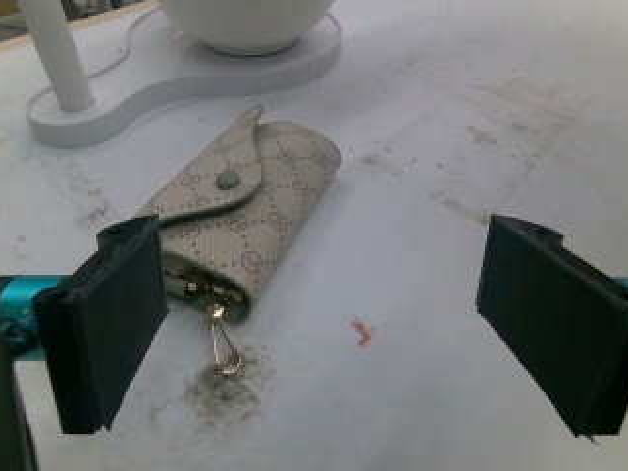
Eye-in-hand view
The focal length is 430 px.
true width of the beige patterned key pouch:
58 millimetres
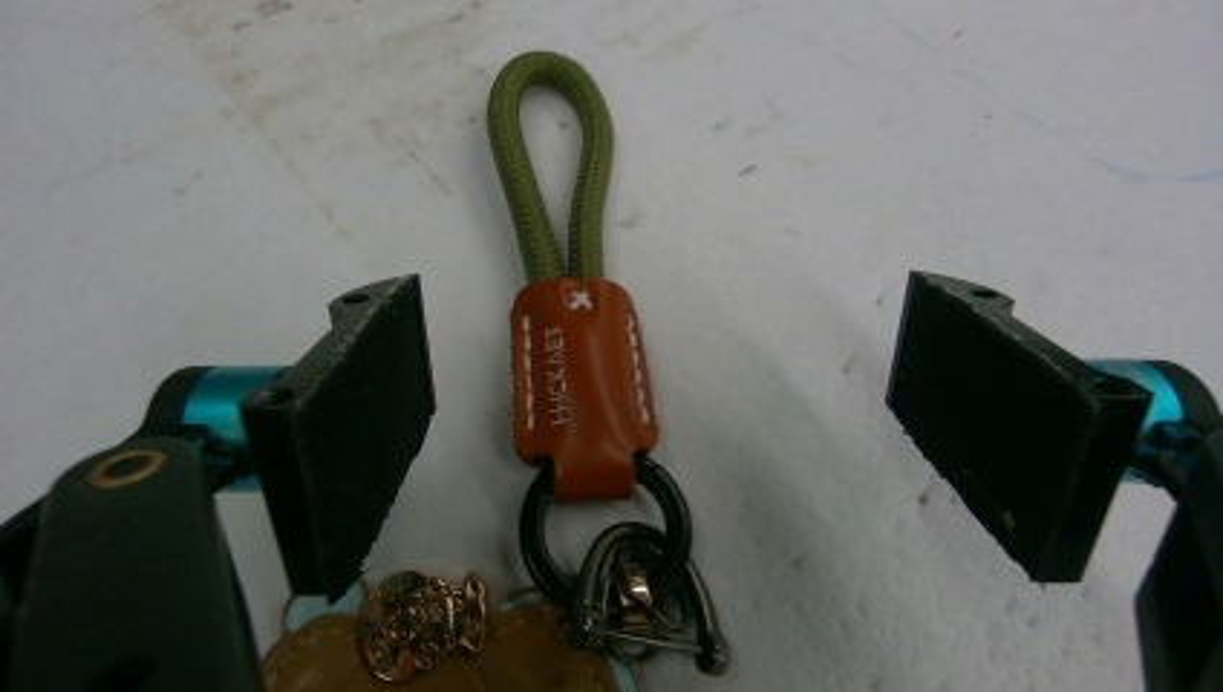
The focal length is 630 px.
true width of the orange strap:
23 millimetres
